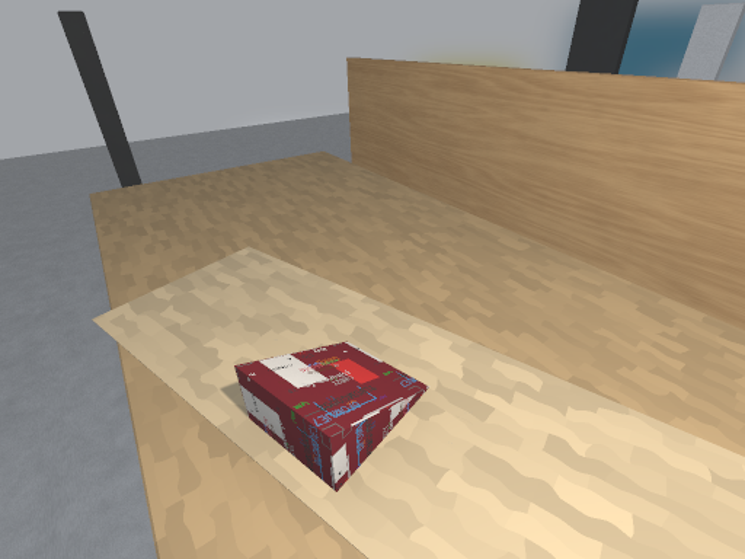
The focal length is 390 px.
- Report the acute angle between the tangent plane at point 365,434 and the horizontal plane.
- 90 degrees
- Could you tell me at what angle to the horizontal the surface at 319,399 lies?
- 26 degrees
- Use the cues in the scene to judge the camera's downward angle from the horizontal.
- 32 degrees
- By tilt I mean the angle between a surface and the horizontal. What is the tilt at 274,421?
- 90 degrees
